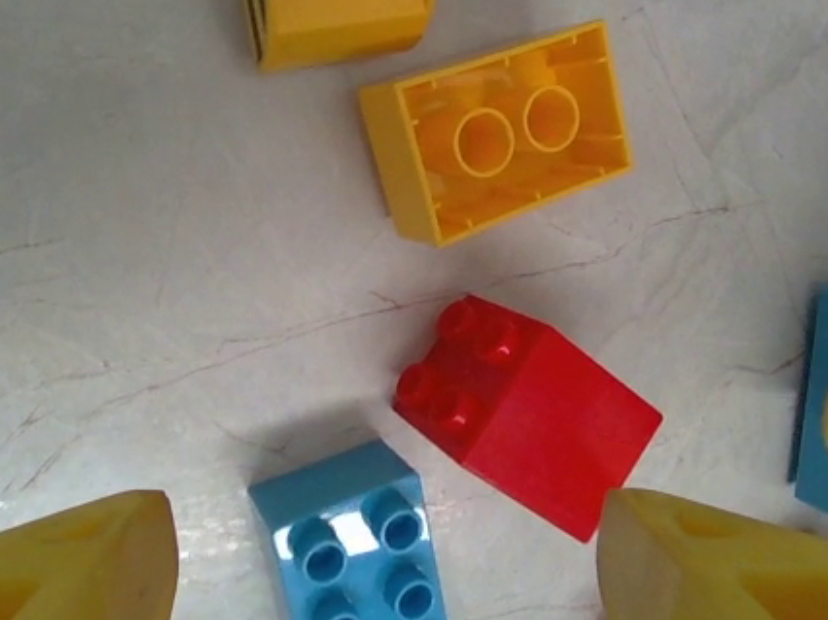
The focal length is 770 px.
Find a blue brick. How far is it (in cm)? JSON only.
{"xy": [345, 523], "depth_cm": 14.7}
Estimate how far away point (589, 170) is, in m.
0.157
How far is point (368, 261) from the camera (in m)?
0.163
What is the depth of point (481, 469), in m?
0.144
